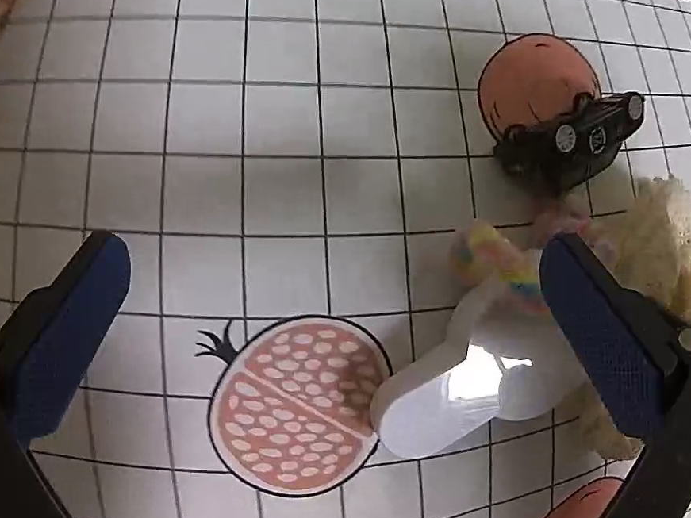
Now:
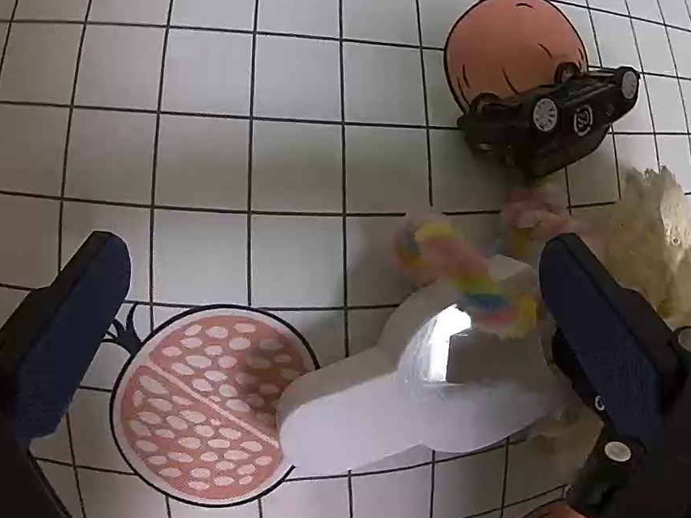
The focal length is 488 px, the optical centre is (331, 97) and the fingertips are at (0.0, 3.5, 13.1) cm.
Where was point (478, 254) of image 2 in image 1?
[521, 254]
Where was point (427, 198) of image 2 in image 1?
[471, 215]
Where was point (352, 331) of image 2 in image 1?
[417, 330]
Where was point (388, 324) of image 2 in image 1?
[451, 323]
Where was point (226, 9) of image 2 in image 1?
[293, 65]
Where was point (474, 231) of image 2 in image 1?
[514, 239]
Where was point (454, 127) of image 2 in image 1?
[491, 154]
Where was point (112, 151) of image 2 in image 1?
[200, 191]
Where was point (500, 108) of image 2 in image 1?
[528, 135]
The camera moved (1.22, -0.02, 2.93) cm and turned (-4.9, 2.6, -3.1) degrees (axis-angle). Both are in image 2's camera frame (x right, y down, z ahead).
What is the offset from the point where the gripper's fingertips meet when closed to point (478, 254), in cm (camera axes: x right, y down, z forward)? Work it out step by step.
Same point in image 1: (521, 254)
Lens distortion: too large to triangulate
Estimated depth: about 15.0 cm
Right of the camera: about 4.9 cm
Down from the camera: about 5.2 cm
From the fingertips = (right, down, depth) - fingertips = (4.9, 5.2, 15.0) - (0.0, 3.5, 13.1) = (4.9, 1.7, 1.9) cm
Between the fingers? no
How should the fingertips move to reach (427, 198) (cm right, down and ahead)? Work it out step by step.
Same point in image 1: (471, 215)
Lens distortion: too large to triangulate
Estimated depth: about 15.3 cm
Right of the camera: about 3.1 cm
Down from the camera: about 3.3 cm
From the fingertips = (right, down, depth) - fingertips = (3.1, 3.3, 15.3) - (0.0, 3.5, 13.1) = (3.1, -0.2, 2.2) cm
Between the fingers? no
